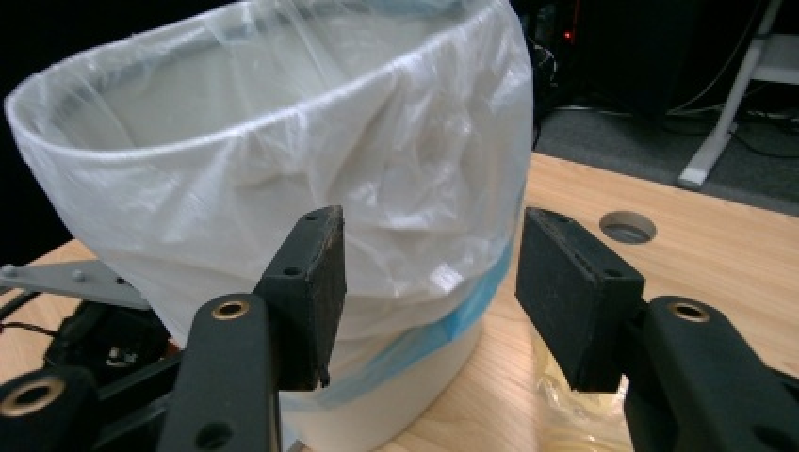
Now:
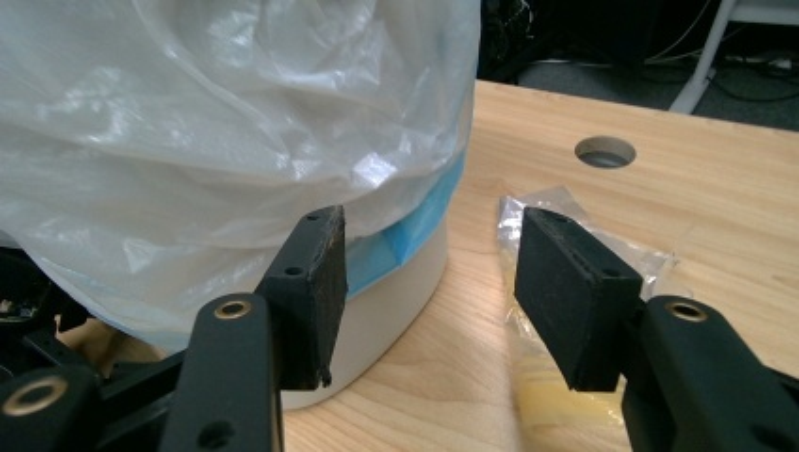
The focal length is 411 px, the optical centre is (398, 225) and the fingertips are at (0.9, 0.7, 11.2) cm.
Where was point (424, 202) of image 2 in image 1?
[475, 290]
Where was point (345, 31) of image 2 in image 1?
[434, 180]
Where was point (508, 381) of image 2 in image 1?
[536, 444]
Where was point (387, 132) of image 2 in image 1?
[455, 247]
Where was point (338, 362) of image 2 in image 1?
[384, 415]
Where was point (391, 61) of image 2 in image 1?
[462, 193]
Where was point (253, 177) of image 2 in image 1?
[369, 298]
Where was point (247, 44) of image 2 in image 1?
[372, 204]
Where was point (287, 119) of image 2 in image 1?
[391, 251]
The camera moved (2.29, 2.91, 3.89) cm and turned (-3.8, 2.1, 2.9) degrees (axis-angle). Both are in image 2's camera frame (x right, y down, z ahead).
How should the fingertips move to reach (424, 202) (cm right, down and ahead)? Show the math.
Same point in image 1: (475, 290)
Lens distortion: small
Without the rotation = (475, 290) rotated by (3.8, -2.1, -2.9) degrees = (461, 258)
Shift in y = 258 - 202 = 56 px
Pixels from centre = 258 - 225 = 33 px
Depth = (focal length × move down - pixels from centre × move ahead) / shift = (411 × 2.91 - 33 × 3.89) / 56 = (1196.01 - 128.37) / 56 = 1067.64 / 56 = 19.1 cm
Right of the camera = (x - centre x) × depth / focal length = (424 - 398) × 19.1 / 411 = 1.2 cm
Down from the camera = (y - centre y) × depth / focal length = (202 - 225) × 19.1 / 411 = -1.1 cm
Offset = (right, down, depth) - fingertips = (1.2, -1.1, 19.1) - (0.9, 0.7, 11.2) = (0.3, -1.8, 7.9) cm
Between the fingers? no
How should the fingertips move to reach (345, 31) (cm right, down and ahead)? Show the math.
Same point in image 1: (434, 180)
Lens distortion: small
Without the rotation = (434, 180) rotated by (3.8, -2.1, -2.9) degrees = (416, 151)
Shift in y = 151 - 31 = 120 px
Pixels from centre = 151 - 225 = -74 px
Depth = (focal length × move down - pixels from centre × move ahead) / shift = (411 × 2.91 - (-74) × 3.89) / 120 = (1196.01 - (-287.86)) / 120 = 1483.87 / 120 = 12.4 cm
Right of the camera = (x - centre x) × depth / focal length = (345 - 398) × 12.4 / 411 = -1.6 cm
Down from the camera = (y - centre y) × depth / focal length = (31 - 225) × 12.4 / 411 = -5.9 cm
Offset = (right, down, depth) - fingertips = (-1.6, -5.9, 12.4) - (0.9, 0.7, 11.2) = (-2.5, -6.6, 1.2) cm
Between the fingers? no
